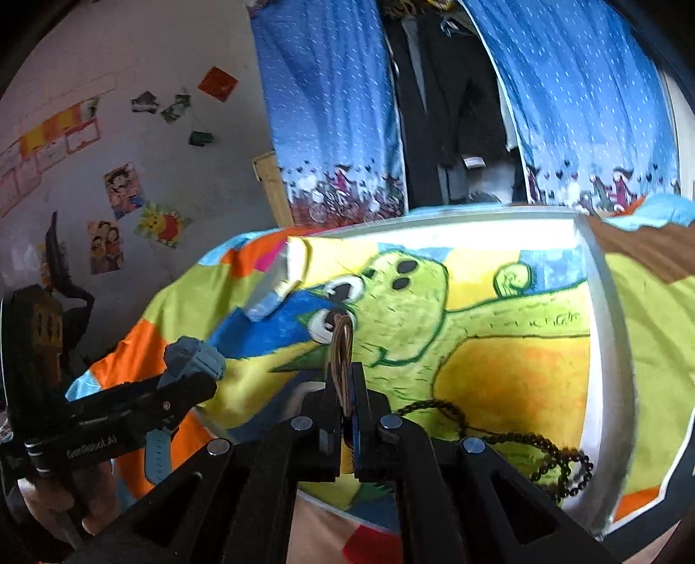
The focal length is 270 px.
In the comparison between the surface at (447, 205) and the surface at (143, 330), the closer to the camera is the surface at (143, 330).
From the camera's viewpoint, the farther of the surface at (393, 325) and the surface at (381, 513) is the surface at (393, 325).
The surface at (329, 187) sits 107.0 centimetres from the camera.
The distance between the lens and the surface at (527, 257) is 19.3 centimetres.
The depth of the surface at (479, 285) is 20.5 centimetres.
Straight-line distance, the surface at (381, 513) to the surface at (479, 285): 18.6 centimetres.
